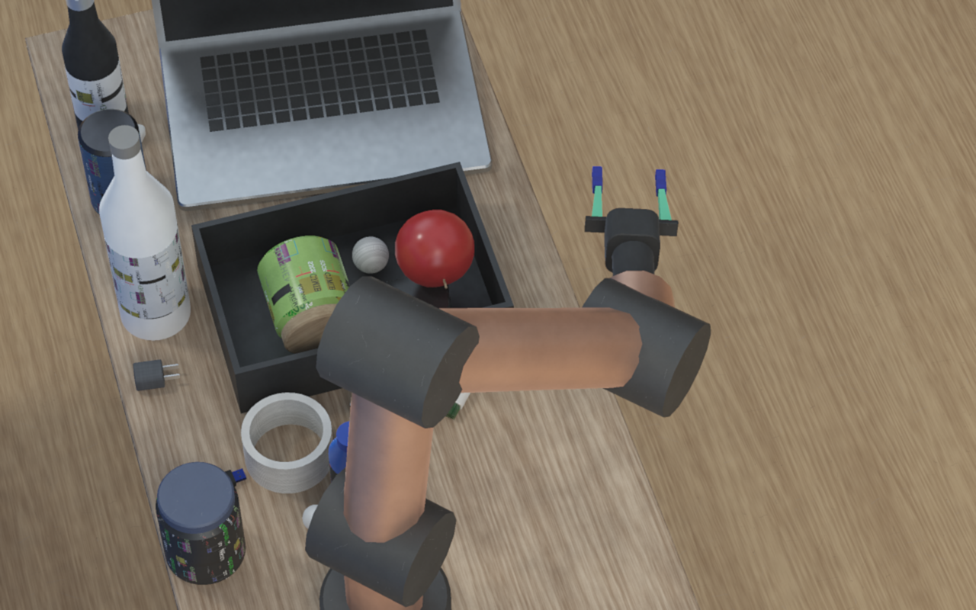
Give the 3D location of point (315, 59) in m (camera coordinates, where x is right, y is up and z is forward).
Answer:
(-0.199, 0.284, 3.009)

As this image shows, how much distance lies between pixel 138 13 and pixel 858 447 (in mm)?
1202

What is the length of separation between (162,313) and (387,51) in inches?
17.93

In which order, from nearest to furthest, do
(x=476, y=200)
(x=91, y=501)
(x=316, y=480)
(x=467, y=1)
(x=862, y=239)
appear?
(x=316, y=480)
(x=476, y=200)
(x=91, y=501)
(x=862, y=239)
(x=467, y=1)

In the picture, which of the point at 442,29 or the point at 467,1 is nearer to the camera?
the point at 442,29

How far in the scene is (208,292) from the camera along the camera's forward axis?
2781 mm

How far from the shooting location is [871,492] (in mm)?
3571

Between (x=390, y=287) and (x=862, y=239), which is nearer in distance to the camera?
(x=390, y=287)

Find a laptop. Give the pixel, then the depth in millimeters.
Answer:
[314,95], 2976 millimeters

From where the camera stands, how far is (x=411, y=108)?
2.967m

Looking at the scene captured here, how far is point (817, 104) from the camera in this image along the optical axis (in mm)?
3963

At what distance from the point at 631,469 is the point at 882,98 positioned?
1427mm

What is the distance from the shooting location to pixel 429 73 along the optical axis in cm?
299.5

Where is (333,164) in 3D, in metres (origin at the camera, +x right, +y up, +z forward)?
(-0.173, 0.158, 2.921)

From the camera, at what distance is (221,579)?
262.2 cm

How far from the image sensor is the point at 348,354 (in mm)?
2260

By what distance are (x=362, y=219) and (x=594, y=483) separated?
40.9 centimetres

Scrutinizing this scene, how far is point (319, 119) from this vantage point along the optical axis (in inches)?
116.44
